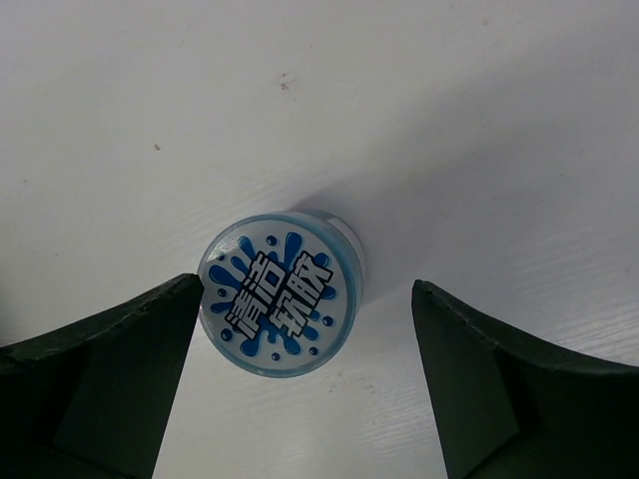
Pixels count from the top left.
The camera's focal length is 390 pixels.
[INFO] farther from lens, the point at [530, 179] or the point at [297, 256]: The point at [530, 179].
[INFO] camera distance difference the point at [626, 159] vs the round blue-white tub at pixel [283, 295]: 3.9 centimeters.
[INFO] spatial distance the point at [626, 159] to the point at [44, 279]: 33.3 centimeters.
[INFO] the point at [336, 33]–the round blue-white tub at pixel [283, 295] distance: 14.2 centimeters.
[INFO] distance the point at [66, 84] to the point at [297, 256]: 19.4 centimeters.
